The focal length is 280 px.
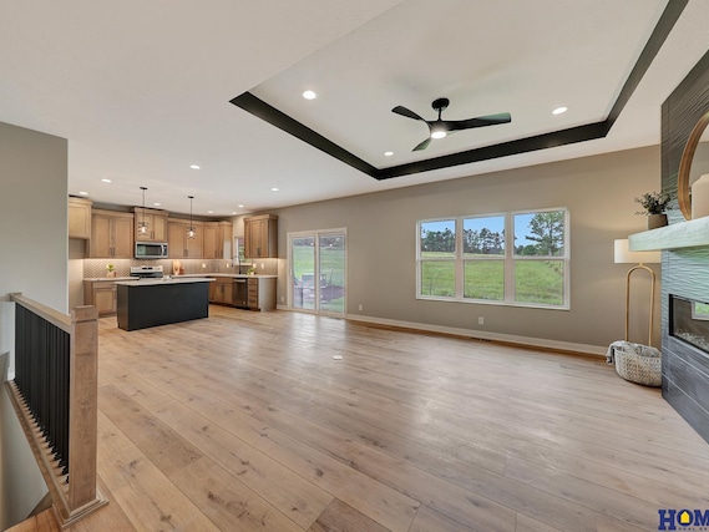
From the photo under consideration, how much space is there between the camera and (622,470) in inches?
73.7

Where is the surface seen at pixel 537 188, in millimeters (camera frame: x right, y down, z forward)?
(2805, -1193, 4535)

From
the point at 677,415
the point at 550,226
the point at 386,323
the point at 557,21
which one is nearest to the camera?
the point at 557,21

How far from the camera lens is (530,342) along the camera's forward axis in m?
4.58

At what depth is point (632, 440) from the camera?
7.19 feet

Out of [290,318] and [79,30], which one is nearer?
[79,30]

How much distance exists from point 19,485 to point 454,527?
3.58 metres

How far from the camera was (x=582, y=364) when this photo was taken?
376 centimetres

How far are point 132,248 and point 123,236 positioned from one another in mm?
361

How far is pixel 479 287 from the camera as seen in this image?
5082 millimetres

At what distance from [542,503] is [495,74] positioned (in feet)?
10.4

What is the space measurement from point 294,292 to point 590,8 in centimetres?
692

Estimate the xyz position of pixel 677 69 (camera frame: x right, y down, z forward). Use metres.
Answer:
(2.50, -1.54, 2.36)

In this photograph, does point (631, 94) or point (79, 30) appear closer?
point (79, 30)

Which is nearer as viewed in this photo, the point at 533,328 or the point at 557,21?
the point at 557,21

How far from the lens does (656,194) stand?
10.7 feet

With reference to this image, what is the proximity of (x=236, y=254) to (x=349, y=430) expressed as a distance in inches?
311

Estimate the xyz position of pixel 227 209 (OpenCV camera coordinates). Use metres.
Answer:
(-3.71, -1.62, 7.93)

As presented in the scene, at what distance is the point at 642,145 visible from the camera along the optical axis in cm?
386

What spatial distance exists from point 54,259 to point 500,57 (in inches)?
193

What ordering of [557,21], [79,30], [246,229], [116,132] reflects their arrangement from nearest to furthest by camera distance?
[79,30]
[557,21]
[116,132]
[246,229]

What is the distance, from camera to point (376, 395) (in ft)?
9.08

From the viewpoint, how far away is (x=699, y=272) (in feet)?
7.85
